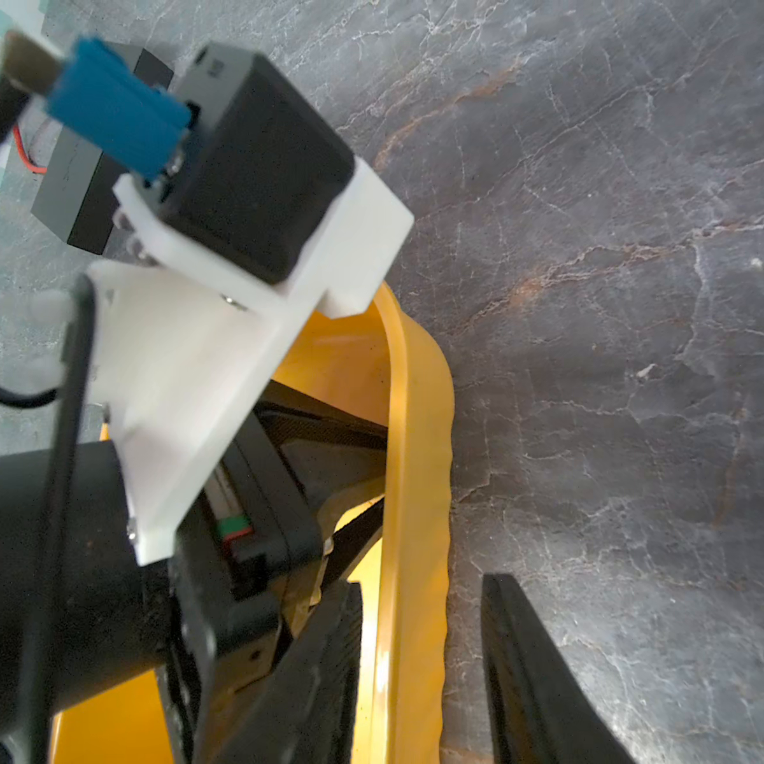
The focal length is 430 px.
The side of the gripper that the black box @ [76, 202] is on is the left.
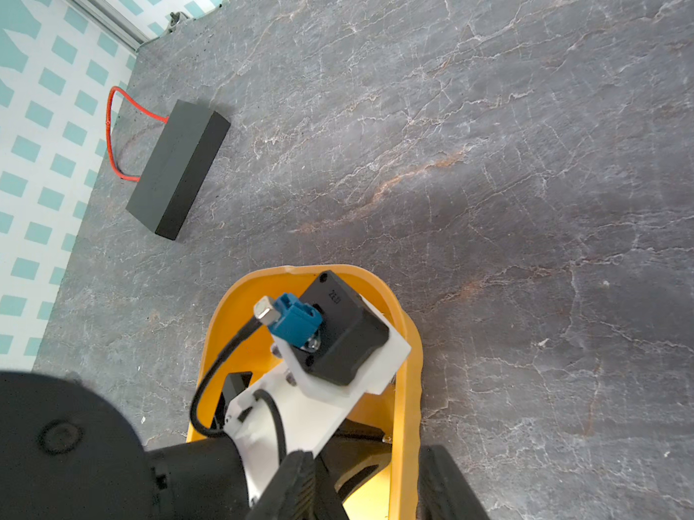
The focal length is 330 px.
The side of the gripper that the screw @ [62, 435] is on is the left.
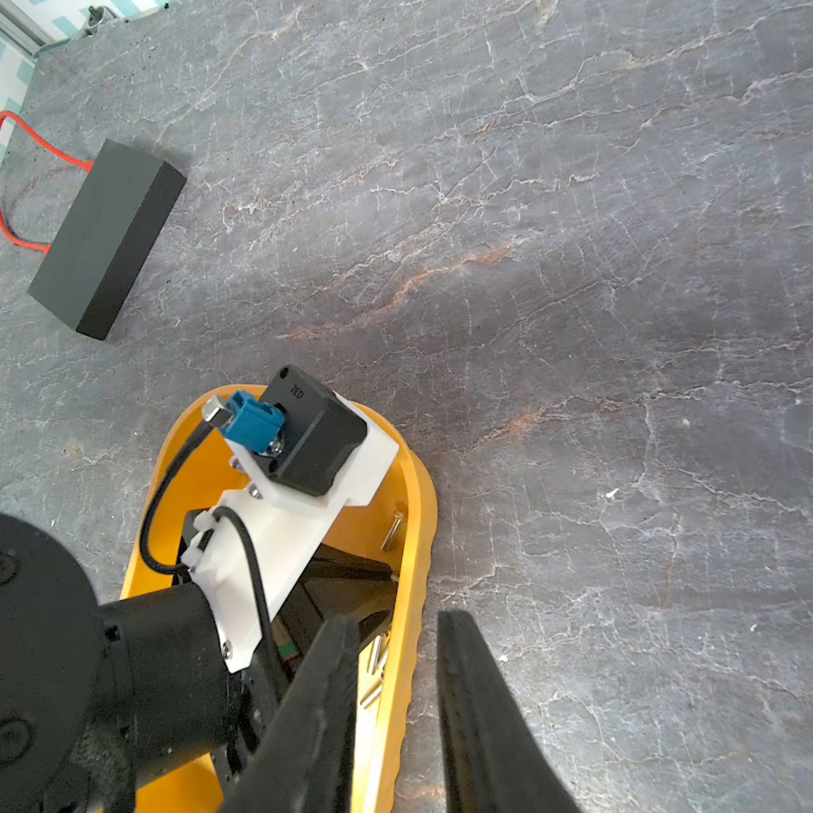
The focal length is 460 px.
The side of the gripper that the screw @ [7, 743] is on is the left.
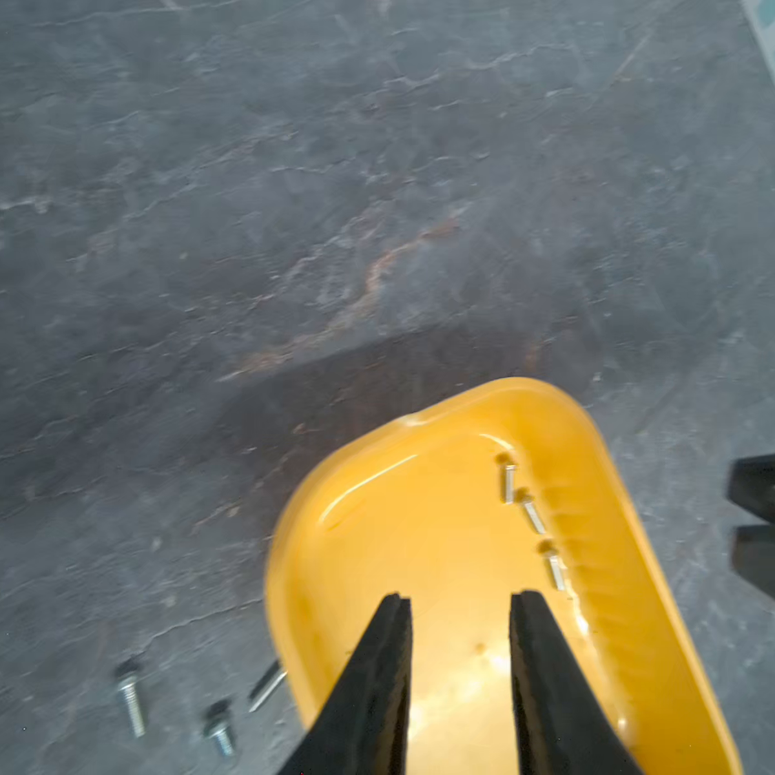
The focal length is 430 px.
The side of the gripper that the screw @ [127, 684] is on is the left.
